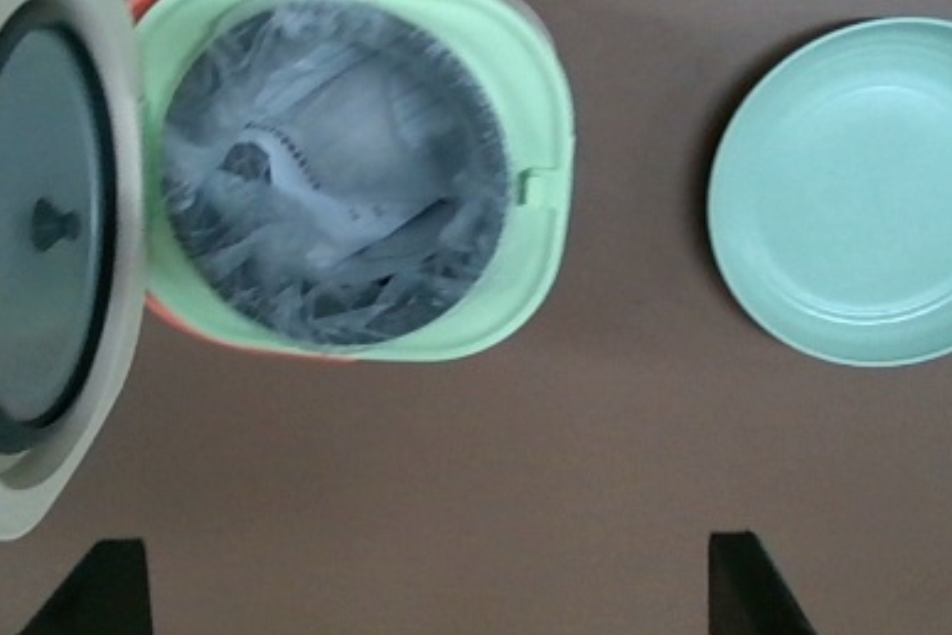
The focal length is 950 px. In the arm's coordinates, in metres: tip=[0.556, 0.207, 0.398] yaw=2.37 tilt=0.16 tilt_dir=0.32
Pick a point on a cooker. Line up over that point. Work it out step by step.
Cooker: at (530, 124)
Going straight down, the gripper lands at: (515, 183)
Gap right in the image: about 0.005 m
Gap up in the image: about 0.022 m
Image right, in the arm's axes = (cos(yaw), sin(yaw)) = (cos(2.37), sin(2.37)) = (-0.717, 0.697)
Image up, in the arm's axes = (-sin(yaw), cos(yaw)) = (-0.697, -0.717)
Move = gap right * image right + gap up * image up = 0.005 * (-0.717, 0.697) + 0.022 * (-0.697, -0.717) = (-0.019, -0.012) m
New position = tip + move = (0.556, 0.207) + (-0.019, -0.012) = (0.537, 0.195) m
Distance to move = sqrt((-0.019)^2 + (-0.012)^2) = 0.022 m
Lined up before the move (within 0.02 m)? 0.022 >= 0.02, so no
